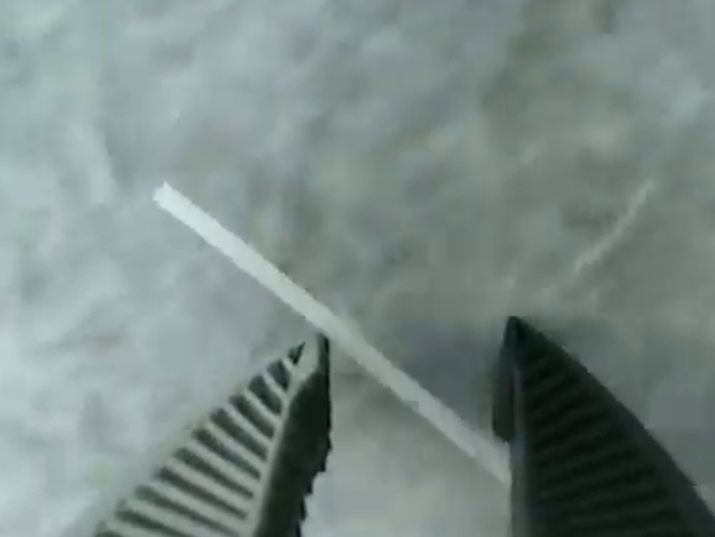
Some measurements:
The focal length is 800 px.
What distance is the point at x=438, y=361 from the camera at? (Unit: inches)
about 5.7in
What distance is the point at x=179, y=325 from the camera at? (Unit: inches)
about 6.3in
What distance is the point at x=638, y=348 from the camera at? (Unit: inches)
about 5.2in
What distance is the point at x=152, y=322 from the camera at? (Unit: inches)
about 6.3in
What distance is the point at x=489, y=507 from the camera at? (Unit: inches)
about 5.0in
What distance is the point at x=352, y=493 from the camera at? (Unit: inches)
about 5.2in
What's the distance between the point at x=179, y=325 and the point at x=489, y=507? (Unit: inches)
about 2.8in
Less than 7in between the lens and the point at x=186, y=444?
yes
